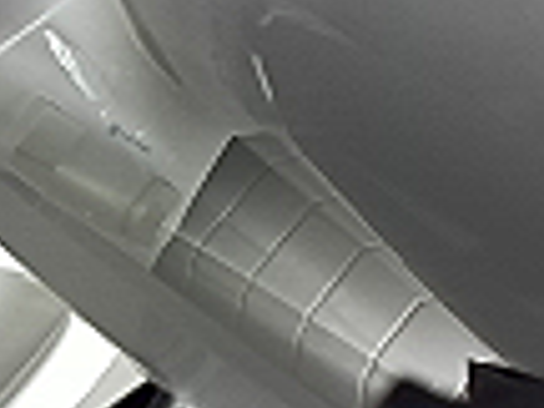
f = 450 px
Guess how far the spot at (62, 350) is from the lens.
0.429m

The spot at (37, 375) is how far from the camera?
0.417m

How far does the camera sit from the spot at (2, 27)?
0.236m

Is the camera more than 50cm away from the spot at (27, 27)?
nope

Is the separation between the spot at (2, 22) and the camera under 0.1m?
nope

